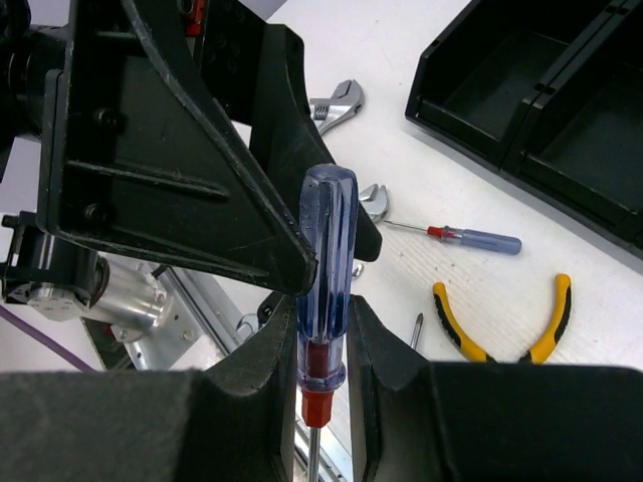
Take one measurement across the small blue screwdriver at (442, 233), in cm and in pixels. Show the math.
True span ≈ 12.8 cm
Endpoints: (386, 223), (521, 247)
Span in pixels = √((521 - 386)² + (247 - 223)²) = 137 px
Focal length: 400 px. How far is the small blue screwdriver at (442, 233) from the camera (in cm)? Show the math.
Depth = focal length · true span / span in pixels = 400 · 12.8 / 137 = 37.4 cm
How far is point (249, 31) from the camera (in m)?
0.181
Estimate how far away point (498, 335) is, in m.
0.333
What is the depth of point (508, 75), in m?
0.422
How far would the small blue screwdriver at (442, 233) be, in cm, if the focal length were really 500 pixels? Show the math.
Depth = focal length · true span / span in pixels = 500 · 12.8 / 137 = 46.7 cm
